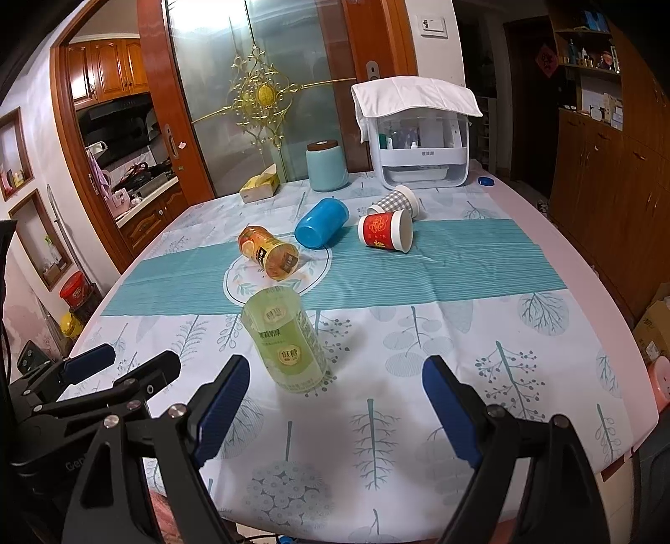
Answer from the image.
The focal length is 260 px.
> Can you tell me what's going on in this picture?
Black gripper arms reach over a table with a plant-patterned cover, where several cups and other containers sit, with a kitchen visible through a doorway behind.
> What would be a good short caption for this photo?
Gripper arms over a cup-strewn dining table
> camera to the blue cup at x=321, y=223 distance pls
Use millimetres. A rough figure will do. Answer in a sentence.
The blue cup at x=321, y=223 has a depth from the camera of 436 mm.
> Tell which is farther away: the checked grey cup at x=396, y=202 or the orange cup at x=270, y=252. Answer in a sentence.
Of the checked grey cup at x=396, y=202 and the orange cup at x=270, y=252, the camera is farther from the checked grey cup.
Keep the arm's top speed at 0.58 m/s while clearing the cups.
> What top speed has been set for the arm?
0.58 m/s
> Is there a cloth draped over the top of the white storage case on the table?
Yes, a white cloth is draped over the top of the case.
